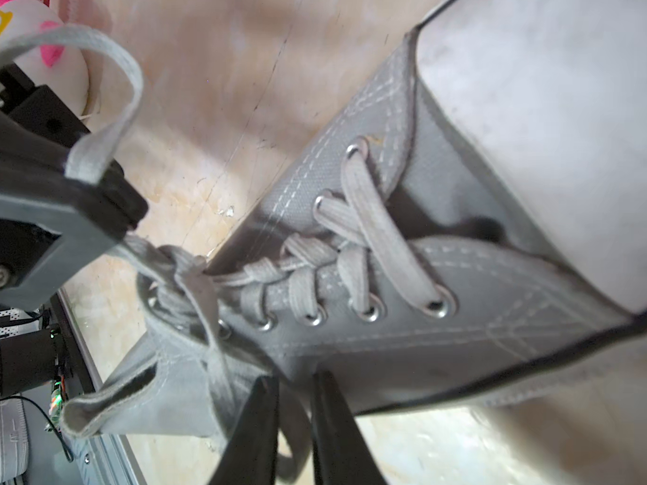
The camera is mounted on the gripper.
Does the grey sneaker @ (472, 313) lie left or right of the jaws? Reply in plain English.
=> The grey sneaker @ (472, 313) is positioned to the gripper's right.
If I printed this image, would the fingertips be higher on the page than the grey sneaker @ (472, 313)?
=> No.
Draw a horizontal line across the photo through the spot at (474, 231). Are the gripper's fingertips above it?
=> No.
